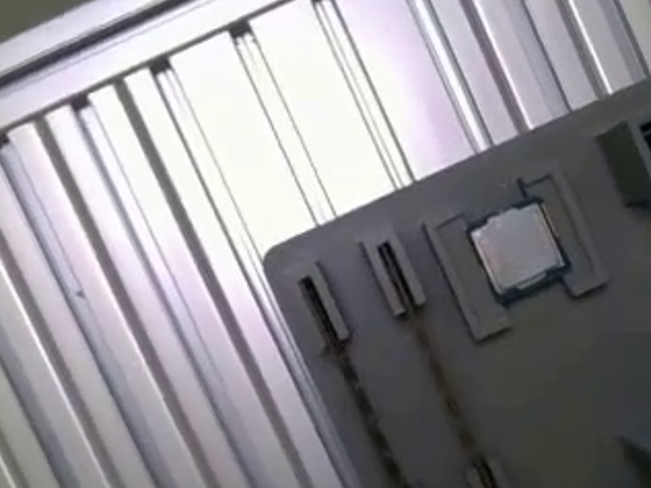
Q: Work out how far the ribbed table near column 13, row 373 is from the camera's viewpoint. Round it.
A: 0.37 meters
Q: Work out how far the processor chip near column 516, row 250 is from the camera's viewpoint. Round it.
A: 0.35 meters
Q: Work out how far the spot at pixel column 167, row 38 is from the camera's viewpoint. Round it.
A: 0.37 meters
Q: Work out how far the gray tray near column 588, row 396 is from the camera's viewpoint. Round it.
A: 0.35 meters
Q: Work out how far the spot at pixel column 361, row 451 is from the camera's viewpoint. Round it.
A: 0.35 meters
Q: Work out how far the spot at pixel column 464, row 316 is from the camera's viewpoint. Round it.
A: 0.35 meters
